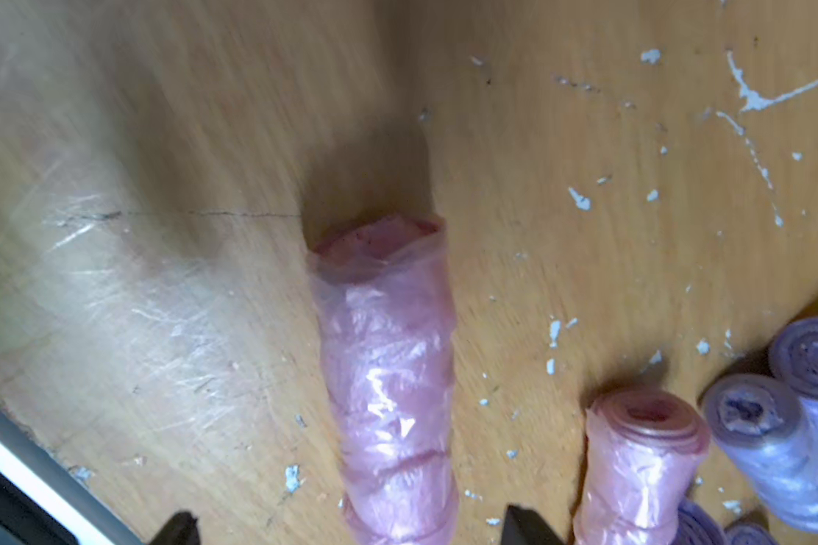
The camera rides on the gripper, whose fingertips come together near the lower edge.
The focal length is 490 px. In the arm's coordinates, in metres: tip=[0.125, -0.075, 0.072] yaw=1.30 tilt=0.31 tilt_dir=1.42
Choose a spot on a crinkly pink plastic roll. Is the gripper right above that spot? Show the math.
Crinkly pink plastic roll: pixel (388, 404)
Going straight down, the gripper lands at: (278, 333)
Gap right in the picture ~ 0.024 m
Gap up in the picture ~ -0.007 m
Picture right, in the arm's axes = (cos(yaw), sin(yaw)) = (cos(1.30), sin(1.30)) = (0.267, 0.964)
Picture up, in the arm's axes = (-sin(yaw), cos(yaw)) = (-0.964, 0.267)
Move = gap right * picture right + gap up * picture up = 0.024 * (0.267, 0.964) + (-0.007) * (-0.964, 0.267) = (0.013, 0.021) m
New position = tip + move = (0.125, -0.075) + (0.013, 0.021) = (0.138, -0.054) m
Length of the move = sqrt(0.013**2 + 0.021**2) = 0.025 m
Lined up (within 0.02 m)? 0.025 >= 0.02, so no
